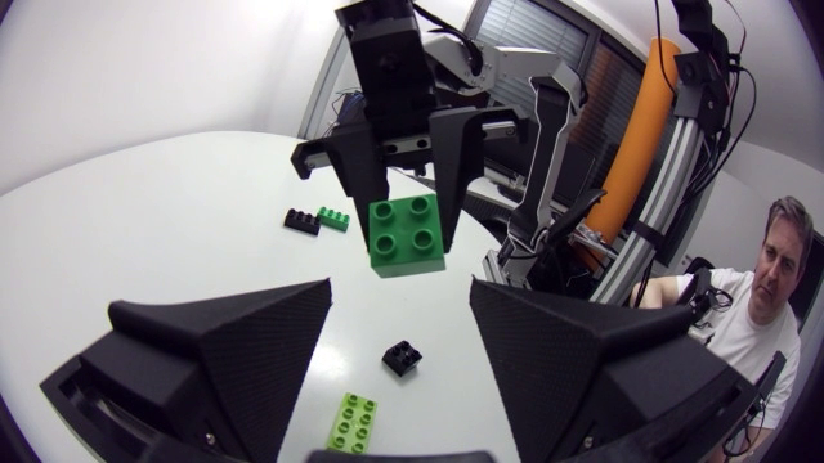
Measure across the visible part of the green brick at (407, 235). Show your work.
Real span: about 3.1 cm
Opposite edges: (368, 240), (440, 231)
Span in pixels = sqrt((440 - 368)^2 + (240 - 231)^2) = 73 px
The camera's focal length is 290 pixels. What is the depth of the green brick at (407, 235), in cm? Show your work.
Depth = focal length * real span / span in pixels = 290 * 3.1 / 73 = 12.3 cm
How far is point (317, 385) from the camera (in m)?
0.240
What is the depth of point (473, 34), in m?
2.447
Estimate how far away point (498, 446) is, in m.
0.222
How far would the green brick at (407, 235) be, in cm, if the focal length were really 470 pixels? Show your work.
Depth = focal length * real span / span in pixels = 470 * 3.1 / 73 = 20.0 cm
